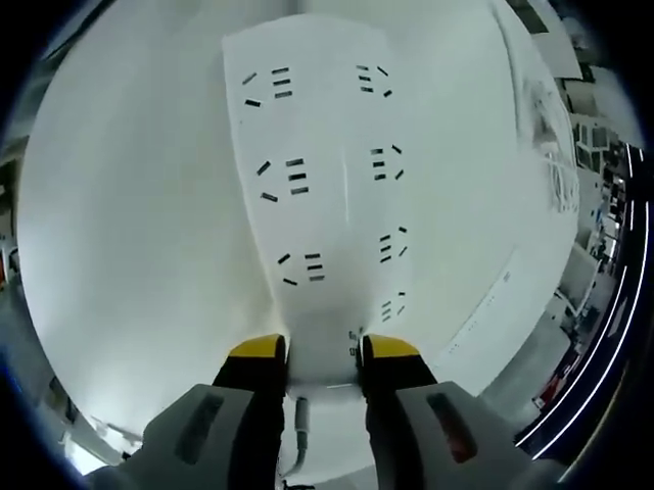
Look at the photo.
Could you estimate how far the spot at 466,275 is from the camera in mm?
185

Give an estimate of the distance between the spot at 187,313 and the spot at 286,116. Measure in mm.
142

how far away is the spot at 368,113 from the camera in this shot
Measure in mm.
89

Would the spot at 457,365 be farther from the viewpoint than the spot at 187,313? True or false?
True.

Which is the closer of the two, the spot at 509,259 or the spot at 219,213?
spot at 219,213

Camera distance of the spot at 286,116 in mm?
81

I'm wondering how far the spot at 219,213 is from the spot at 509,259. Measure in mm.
317

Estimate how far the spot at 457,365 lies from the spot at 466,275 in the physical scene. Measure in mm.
206

